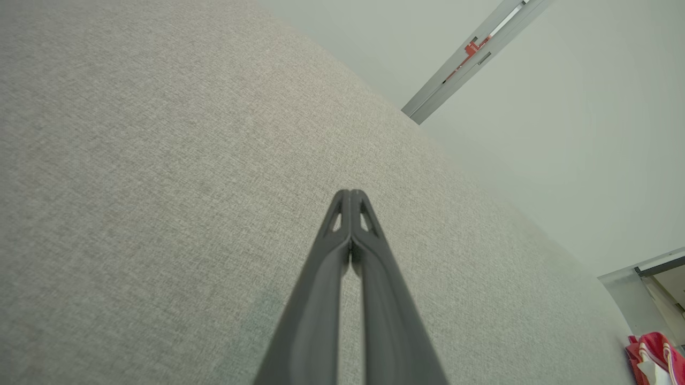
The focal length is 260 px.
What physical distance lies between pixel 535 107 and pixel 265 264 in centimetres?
76.2

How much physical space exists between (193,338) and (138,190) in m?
0.085

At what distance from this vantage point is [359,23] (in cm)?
63.8

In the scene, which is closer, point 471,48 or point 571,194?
point 471,48

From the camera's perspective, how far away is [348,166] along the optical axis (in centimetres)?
24.9

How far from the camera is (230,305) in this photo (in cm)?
13.8

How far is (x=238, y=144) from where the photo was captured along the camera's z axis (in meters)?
0.194

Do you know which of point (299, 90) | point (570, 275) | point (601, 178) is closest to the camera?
point (299, 90)

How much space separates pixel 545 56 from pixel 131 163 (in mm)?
775

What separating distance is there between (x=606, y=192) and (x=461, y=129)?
1.541 ft

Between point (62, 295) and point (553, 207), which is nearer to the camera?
point (62, 295)

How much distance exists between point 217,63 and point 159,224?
16.2 cm

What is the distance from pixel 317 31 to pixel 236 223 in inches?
25.93

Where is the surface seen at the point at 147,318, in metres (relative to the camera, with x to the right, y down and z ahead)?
(-0.093, 0.065, 0.118)

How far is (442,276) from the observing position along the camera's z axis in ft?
0.772

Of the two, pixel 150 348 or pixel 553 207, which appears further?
pixel 553 207

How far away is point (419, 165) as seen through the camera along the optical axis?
329 mm

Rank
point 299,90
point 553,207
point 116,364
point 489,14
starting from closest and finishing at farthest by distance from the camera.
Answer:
point 116,364 → point 299,90 → point 489,14 → point 553,207

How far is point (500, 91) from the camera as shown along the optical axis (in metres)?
0.651

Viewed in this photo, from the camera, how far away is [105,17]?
20.3 centimetres

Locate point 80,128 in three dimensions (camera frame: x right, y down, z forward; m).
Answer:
(-0.152, -0.030, 0.143)

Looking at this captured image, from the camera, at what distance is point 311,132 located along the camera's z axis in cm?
24.8

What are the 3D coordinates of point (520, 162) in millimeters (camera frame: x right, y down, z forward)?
(506, -51, 744)
